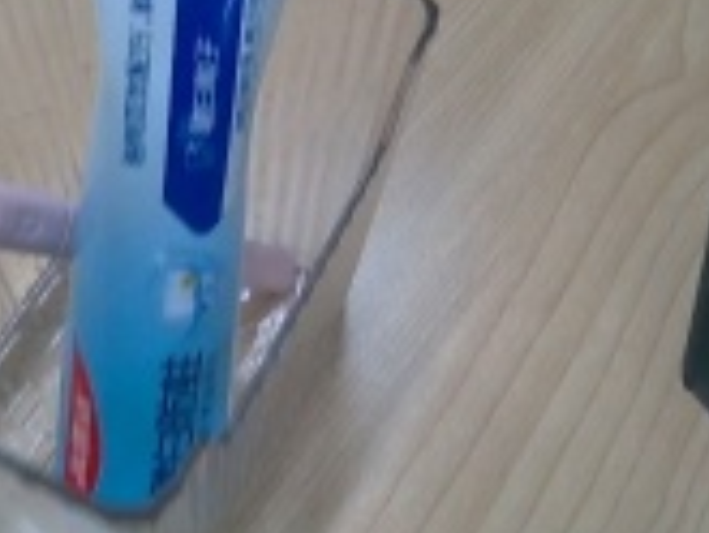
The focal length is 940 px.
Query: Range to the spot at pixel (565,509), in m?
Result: Maybe 0.236 meters.
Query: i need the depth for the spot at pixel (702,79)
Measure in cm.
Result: Estimated at 31.6 centimeters.
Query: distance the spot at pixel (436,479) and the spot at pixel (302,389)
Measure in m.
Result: Close to 0.040 meters.
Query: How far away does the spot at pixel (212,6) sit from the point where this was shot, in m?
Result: Roughly 0.143 meters.
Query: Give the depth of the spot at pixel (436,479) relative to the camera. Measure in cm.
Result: I'd estimate 23.6 centimeters.
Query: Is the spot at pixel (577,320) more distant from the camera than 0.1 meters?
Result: yes
